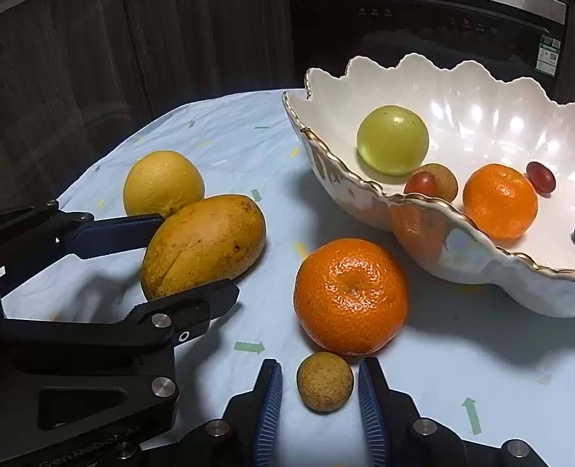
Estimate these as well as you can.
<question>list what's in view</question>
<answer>A white bowl holding several fruits, an orange, a mango, a yellow round fruit and a small brown round fruit on a light blue cloth, plus black gripper parts and a dark background.</answer>
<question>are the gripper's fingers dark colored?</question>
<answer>Yes, the gripper's fingers are black.</answer>
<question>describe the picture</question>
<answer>A black gripper has its fingers on either side of a small brown round fruit on a pale blue cloth, with more fruit nearby and in a gold-rimmed white bowl.</answer>
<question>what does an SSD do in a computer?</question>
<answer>It stores files and programs on flash memory, keeping them even when the power is off.</answer>
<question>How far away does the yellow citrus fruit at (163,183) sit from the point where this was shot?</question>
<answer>It's roughly 7in from the lens.</answer>
